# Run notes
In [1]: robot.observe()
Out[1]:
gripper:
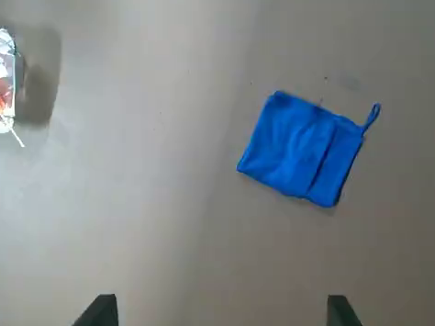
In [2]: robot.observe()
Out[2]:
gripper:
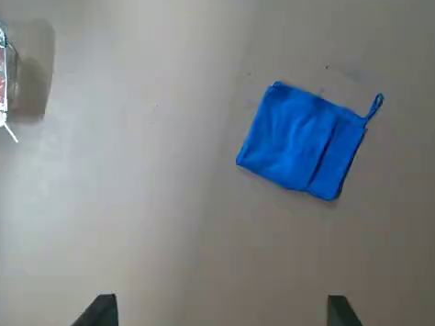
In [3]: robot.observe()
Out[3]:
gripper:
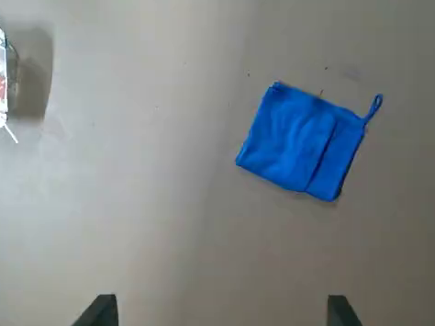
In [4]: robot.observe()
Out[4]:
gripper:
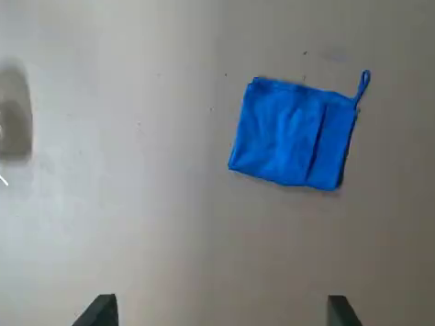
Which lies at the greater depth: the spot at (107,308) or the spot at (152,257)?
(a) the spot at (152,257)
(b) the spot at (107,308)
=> a
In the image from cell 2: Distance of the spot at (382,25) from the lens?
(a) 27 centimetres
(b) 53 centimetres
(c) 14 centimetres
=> b
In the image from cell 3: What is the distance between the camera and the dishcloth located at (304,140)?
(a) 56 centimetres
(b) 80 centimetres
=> a
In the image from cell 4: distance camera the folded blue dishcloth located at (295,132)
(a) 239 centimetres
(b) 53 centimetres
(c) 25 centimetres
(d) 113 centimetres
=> b
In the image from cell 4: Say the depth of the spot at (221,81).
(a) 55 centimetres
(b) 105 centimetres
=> a
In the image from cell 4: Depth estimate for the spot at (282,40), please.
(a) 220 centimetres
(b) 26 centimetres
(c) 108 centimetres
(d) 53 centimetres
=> d
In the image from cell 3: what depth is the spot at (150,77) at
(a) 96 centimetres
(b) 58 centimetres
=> b
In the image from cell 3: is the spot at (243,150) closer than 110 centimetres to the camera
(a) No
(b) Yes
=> b
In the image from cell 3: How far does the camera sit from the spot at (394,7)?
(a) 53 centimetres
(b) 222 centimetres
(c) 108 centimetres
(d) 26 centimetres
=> a
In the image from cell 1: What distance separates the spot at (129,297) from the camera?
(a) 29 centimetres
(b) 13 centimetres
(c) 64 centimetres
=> c
